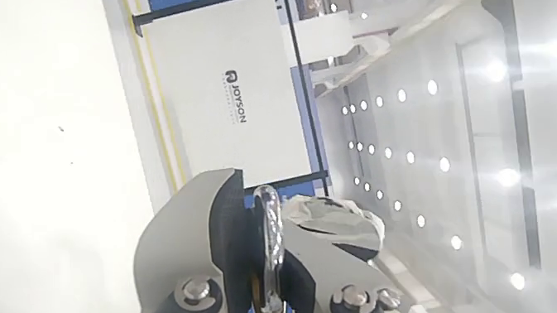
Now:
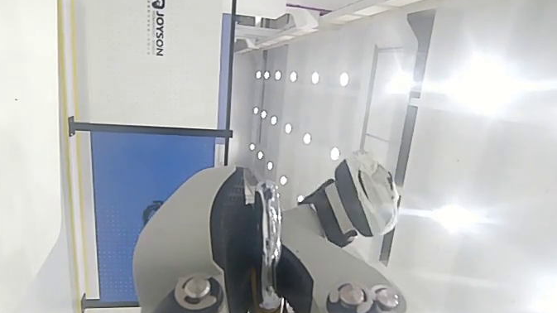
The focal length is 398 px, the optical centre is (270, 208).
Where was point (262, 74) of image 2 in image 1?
[348, 109]
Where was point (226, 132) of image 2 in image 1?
[321, 173]
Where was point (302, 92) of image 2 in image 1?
[393, 113]
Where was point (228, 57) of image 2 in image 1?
[306, 104]
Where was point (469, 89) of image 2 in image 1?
out of view
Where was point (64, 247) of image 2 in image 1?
out of view
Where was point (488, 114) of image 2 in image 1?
out of view
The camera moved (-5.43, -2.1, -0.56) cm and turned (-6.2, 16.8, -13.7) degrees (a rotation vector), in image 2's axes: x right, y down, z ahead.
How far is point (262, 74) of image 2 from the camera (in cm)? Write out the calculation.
Same point in image 1: (348, 109)
Lens distortion: small
With the camera's turn undone = (348, 109) rotated by (6.2, -16.8, 13.7) degrees = (258, 73)
Disparity in x = 258 - 262 = -4 px, too small to triangulate
Depth ≈ 807.2 cm
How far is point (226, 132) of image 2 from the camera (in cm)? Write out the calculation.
Same point in image 1: (321, 173)
Lens distortion: small
With the camera's turn undone = (321, 173) rotated by (6.2, -16.8, 13.7) degrees = (217, 128)
Disparity in x = 217 - 226 = -9 px, too small to triangulate
Depth ≈ 321.4 cm
